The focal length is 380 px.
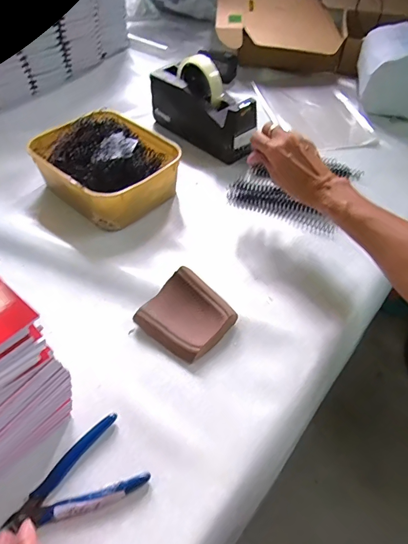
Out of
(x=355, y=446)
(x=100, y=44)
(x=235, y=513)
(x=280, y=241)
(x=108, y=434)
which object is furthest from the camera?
(x=355, y=446)

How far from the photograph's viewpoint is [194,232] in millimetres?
556

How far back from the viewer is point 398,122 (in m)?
0.752

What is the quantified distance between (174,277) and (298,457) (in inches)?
36.91

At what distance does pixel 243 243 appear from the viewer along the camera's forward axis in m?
0.536

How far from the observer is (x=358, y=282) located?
48.4cm

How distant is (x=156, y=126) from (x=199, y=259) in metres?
0.354

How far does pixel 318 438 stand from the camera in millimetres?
1185

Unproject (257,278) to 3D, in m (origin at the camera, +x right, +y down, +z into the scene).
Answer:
(0.069, 0.008, 0.492)

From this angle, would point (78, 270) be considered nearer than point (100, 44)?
Yes

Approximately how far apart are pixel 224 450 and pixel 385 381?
1.098 m

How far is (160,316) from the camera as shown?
425 millimetres

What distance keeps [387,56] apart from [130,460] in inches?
30.04

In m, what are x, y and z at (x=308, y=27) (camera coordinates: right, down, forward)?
(0.248, -0.580, 0.901)

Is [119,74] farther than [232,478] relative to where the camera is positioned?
Yes

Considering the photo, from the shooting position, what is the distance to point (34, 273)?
0.484 m

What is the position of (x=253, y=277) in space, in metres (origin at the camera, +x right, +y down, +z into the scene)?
(0.064, 0.007, 0.493)

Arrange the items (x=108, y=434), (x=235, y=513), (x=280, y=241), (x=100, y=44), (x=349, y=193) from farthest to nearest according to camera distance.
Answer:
(x=100, y=44) → (x=280, y=241) → (x=349, y=193) → (x=108, y=434) → (x=235, y=513)

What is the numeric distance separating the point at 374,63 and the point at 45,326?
0.744 metres

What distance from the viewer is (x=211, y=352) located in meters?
0.415

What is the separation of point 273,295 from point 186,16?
3.228ft

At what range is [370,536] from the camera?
1061mm

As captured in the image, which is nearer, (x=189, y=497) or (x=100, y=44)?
(x=189, y=497)
